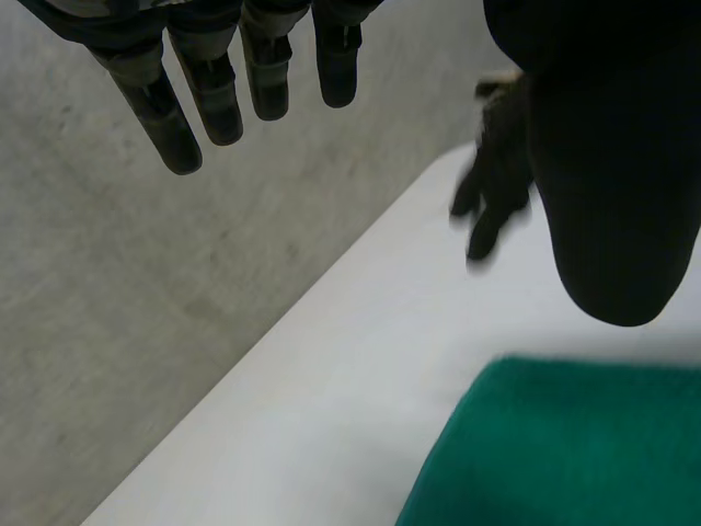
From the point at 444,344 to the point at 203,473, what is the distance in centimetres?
30.4

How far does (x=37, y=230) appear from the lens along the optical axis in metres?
0.542

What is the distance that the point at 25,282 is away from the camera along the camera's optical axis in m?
0.533

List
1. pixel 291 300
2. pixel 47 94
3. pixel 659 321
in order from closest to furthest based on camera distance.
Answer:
pixel 659 321, pixel 47 94, pixel 291 300

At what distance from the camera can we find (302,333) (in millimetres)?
621

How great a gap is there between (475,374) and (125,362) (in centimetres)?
48.4

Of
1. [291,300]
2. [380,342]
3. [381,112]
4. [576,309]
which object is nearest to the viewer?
[576,309]

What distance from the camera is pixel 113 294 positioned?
58.9 centimetres

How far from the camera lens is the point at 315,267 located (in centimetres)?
77.8

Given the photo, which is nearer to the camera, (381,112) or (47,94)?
(47,94)

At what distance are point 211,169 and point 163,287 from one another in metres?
0.198

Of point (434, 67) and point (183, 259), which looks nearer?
point (183, 259)

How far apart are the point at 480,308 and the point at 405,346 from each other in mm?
84

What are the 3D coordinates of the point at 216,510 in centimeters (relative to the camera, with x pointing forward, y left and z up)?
(40.4, 12.8, -23.1)

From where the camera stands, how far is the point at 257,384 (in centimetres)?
57.6

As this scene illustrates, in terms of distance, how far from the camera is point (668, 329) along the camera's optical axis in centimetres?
28.4

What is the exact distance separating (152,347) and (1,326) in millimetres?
176

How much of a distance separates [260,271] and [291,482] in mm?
399

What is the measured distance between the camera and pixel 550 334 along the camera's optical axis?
0.339 m

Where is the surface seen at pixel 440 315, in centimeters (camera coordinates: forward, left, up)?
(44.8, -9.3, -5.0)

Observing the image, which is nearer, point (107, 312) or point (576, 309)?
point (576, 309)

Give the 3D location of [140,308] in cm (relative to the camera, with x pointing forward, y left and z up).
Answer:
(60.8, 30.0, -5.9)

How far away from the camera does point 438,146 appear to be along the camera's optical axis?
38.51 inches
